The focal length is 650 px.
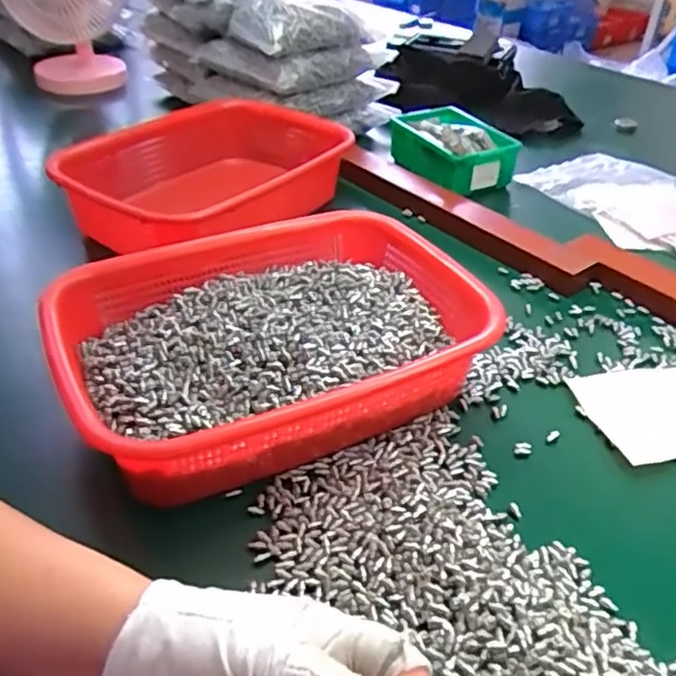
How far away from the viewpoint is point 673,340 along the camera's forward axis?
541 mm

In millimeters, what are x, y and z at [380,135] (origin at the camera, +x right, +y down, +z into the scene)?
(59, -279, 895)

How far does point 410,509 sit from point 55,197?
45.30 inches

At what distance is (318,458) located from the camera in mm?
420

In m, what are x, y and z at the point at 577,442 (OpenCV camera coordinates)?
(0.167, 0.073, 0.453)

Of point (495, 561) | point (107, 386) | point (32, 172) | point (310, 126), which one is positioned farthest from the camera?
point (32, 172)

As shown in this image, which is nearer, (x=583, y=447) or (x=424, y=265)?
(x=583, y=447)

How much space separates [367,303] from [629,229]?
1.207 feet

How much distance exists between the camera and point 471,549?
14.11 inches

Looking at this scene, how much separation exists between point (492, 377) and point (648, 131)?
1.070 metres

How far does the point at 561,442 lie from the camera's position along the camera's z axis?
1.475 feet

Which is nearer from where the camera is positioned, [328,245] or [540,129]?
[328,245]

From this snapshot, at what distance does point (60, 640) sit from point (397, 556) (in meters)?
0.175

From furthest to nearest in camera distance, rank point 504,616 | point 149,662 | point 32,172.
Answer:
1. point 32,172
2. point 504,616
3. point 149,662

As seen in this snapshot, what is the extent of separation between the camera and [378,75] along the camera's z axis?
2.899 feet

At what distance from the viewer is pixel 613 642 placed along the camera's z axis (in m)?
0.327

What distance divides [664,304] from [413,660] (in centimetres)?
43.7

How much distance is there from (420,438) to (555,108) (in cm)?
69.0

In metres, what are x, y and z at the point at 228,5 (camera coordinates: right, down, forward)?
(-0.131, -0.398, 0.774)

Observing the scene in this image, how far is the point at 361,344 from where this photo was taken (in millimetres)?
455

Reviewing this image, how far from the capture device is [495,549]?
14.36 inches

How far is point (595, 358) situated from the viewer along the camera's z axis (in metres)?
0.519

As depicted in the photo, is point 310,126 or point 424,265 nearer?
point 424,265
